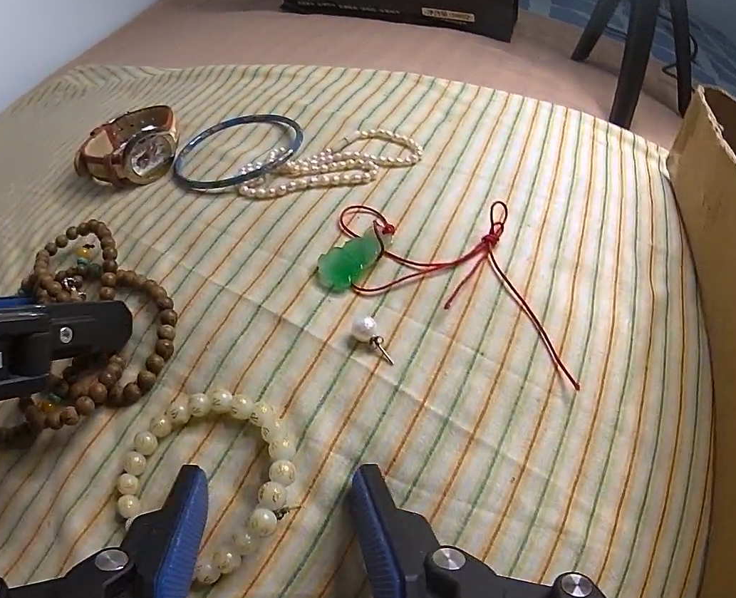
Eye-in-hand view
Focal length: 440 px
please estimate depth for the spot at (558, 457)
approximately 4.8 inches
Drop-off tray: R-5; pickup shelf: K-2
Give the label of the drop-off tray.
R-5
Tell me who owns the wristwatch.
Can't tell from the photo.
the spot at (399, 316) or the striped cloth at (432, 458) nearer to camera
the striped cloth at (432, 458)
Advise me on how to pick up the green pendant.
Grip it gently by its sides and keep its red cord from snagging.
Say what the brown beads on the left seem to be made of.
They seem to be made of wood.
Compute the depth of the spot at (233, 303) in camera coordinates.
approximately 6.1 inches
